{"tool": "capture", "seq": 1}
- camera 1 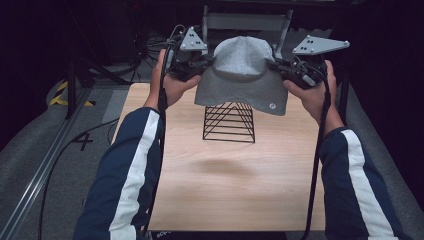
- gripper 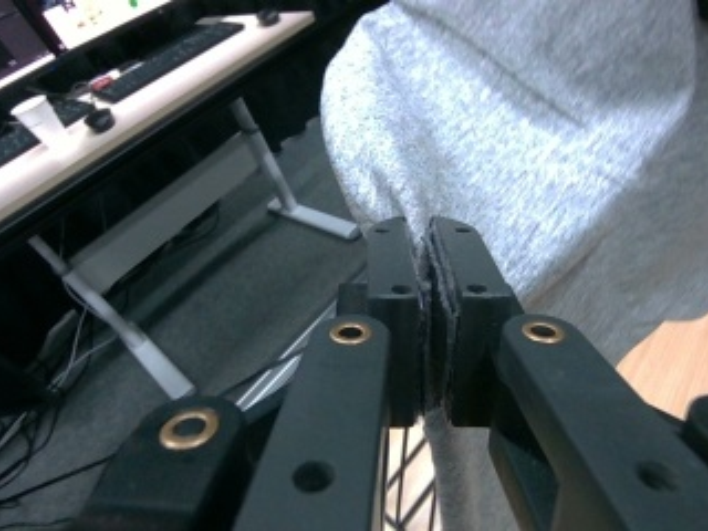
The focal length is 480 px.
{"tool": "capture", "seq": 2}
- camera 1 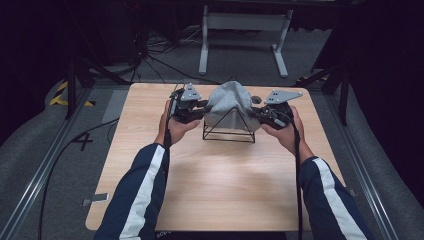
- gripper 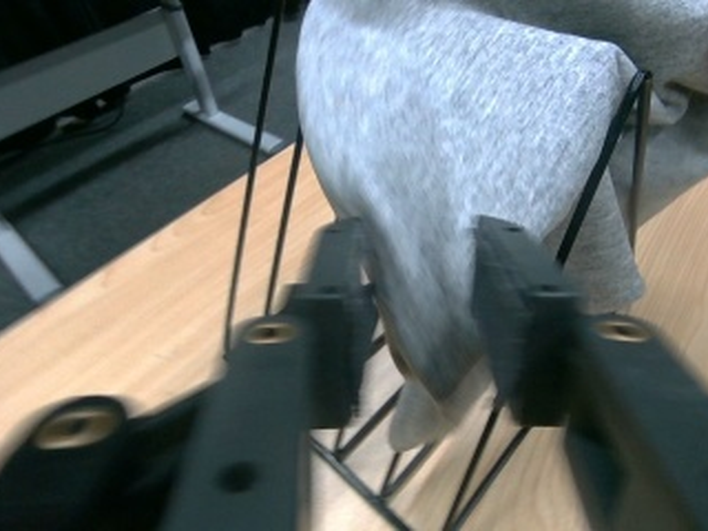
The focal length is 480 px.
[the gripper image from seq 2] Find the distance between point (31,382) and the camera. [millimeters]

About 298 mm from the camera.

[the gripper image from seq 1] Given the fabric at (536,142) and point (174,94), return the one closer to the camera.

The fabric at (536,142), by the look of it.

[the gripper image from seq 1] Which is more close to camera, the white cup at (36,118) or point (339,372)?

Point (339,372) is nearer.

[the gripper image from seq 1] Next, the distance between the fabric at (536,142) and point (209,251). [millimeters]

About 1853 mm, straight-line.

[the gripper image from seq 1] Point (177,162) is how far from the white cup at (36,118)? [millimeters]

Looks like 779 mm.

